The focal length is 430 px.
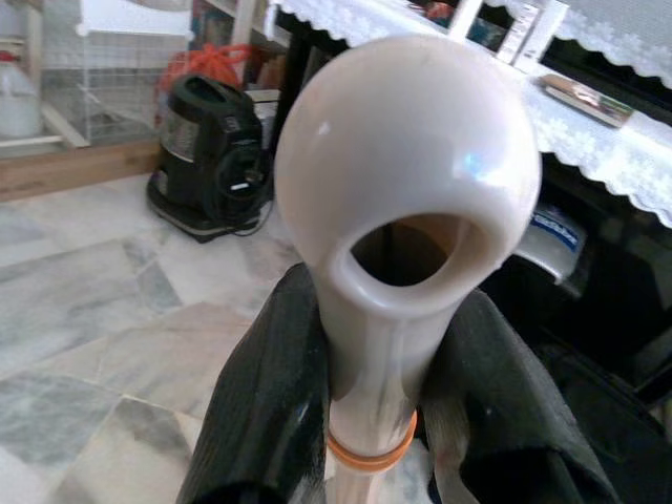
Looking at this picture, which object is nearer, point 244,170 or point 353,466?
point 353,466

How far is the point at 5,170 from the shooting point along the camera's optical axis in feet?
3.505

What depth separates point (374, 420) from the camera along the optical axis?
0.284 ft

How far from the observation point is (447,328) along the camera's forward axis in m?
0.074

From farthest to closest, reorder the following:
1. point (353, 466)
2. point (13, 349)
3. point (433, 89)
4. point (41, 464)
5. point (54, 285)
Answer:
point (54, 285)
point (13, 349)
point (41, 464)
point (353, 466)
point (433, 89)

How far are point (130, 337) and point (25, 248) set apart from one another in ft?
1.165

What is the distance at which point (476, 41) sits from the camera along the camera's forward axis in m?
1.143

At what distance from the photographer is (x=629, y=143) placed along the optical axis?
34.61 inches

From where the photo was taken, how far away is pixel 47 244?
1057mm

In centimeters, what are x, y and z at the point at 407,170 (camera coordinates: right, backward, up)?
(1.0, -6.5, 1.2)

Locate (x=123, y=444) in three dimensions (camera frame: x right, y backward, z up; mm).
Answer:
(-421, -817, -377)

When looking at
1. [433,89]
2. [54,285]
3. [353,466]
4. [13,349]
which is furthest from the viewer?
[54,285]

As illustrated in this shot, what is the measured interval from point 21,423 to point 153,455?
0.243 meters

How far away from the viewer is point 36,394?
2.693 ft

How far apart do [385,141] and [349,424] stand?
6.0 centimetres

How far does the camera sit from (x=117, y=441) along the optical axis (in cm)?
81.7

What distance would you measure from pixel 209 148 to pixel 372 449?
3.721 ft

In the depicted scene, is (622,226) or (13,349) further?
(622,226)

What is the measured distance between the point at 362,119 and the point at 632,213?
106.0 cm

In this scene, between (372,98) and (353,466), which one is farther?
(353,466)

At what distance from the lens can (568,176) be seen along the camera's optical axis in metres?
0.958

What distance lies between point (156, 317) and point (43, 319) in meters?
0.230

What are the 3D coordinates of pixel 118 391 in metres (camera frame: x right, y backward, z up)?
(-0.463, -0.877, -0.293)
